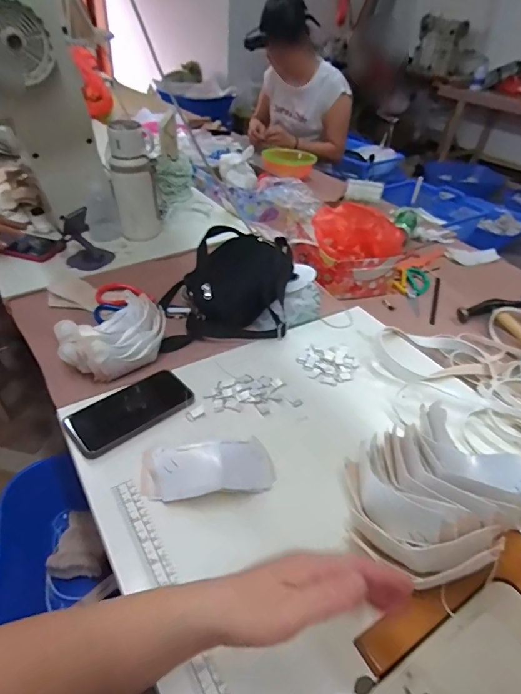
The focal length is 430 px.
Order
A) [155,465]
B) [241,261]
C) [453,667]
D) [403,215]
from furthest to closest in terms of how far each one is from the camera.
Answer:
[403,215] → [241,261] → [155,465] → [453,667]

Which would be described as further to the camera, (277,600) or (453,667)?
(453,667)

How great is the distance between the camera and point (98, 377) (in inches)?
25.06

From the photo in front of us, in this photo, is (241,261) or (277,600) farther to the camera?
(241,261)

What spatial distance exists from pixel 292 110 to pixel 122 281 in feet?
4.357

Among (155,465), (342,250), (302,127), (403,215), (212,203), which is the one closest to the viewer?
(155,465)

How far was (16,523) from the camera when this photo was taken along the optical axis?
1.062 metres

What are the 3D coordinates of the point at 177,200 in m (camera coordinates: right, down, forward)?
(-0.212, -0.372, 1.090)

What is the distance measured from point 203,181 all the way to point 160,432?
984 mm

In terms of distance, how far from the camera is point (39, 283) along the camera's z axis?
78.3 cm

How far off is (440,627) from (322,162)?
177.8 centimetres

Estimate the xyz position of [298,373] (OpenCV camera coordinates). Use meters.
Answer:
(0.057, 0.040, 0.646)

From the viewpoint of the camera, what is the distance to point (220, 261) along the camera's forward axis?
0.790 meters

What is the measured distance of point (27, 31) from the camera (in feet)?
2.222

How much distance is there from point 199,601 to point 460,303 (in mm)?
885

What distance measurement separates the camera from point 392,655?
0.369 meters

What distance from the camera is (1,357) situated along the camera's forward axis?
1.702 m

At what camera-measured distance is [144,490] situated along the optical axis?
47.9 cm

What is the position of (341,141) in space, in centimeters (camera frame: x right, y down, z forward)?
(33.2, -84.1, 175.8)

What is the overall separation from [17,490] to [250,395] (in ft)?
2.665

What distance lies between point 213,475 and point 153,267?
507mm

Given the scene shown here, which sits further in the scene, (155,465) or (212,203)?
(212,203)

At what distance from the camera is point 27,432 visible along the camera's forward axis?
1.401 metres
